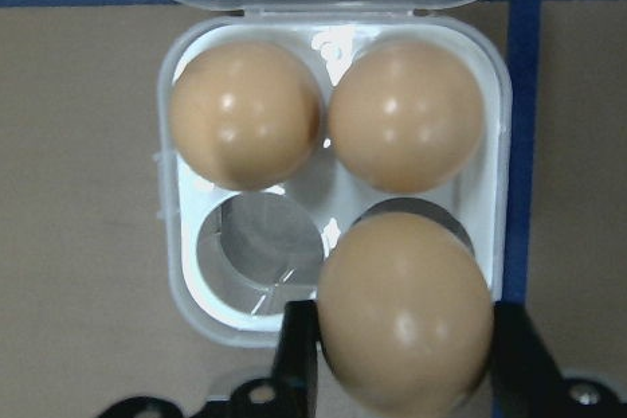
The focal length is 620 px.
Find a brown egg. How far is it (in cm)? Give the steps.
Position in the image: (404, 316)
Opposite edges: (318, 317), (493, 317)
Apparent size = 493 - 318 = 175 px
Real size: about 4.0 cm
Distance = focal length * real size / apparent size = 620 * 4.0 / 175 = 14.2 cm
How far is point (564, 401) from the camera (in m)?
0.107
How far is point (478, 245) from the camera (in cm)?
18.1
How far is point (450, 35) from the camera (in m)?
0.169
